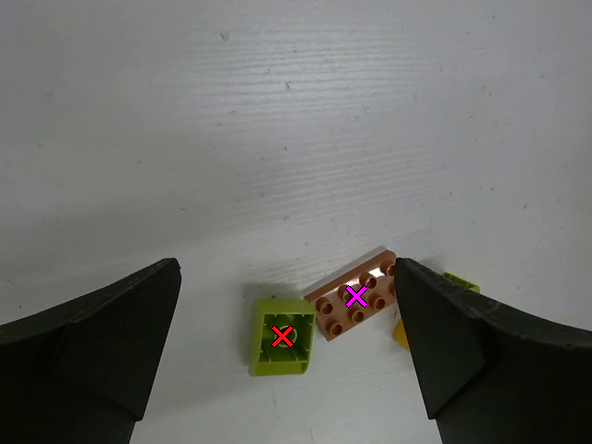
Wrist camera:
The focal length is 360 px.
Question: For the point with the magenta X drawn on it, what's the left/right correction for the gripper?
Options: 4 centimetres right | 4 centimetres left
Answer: 4 centimetres right

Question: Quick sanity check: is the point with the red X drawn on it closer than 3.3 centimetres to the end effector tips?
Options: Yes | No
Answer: No

